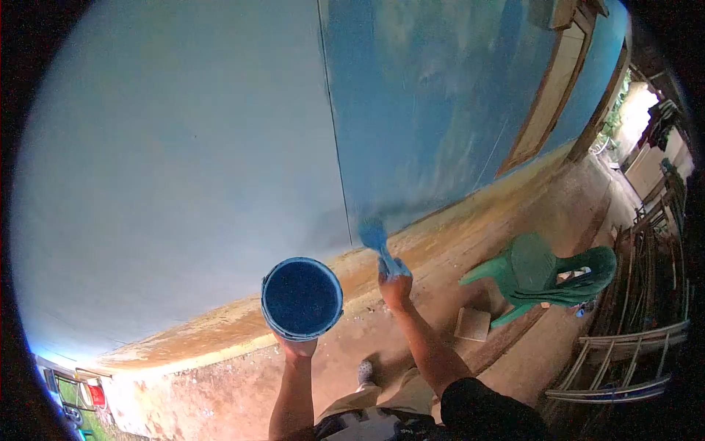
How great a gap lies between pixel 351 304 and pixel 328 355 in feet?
1.191

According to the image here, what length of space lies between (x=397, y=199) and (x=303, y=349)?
458 millimetres

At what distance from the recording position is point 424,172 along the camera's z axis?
1.856 ft

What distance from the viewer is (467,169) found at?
0.660 m

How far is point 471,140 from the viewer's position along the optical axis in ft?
1.735

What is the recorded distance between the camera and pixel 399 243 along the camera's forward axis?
0.895m

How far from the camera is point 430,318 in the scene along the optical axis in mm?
1377

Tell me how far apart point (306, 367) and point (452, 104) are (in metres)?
0.663

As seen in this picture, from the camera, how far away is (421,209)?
0.734 m

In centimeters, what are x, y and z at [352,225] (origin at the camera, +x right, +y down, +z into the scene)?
(-1.3, -0.5, 60.3)

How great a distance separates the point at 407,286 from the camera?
0.521 metres

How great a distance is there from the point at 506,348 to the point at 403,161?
1.619m

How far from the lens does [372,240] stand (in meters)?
0.576

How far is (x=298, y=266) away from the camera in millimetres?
417

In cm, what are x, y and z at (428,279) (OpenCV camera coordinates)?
(49.5, 36.1, 148.3)

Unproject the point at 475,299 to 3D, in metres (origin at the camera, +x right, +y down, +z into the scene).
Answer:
(0.828, 0.503, 1.368)

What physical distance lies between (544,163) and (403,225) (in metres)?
1.242
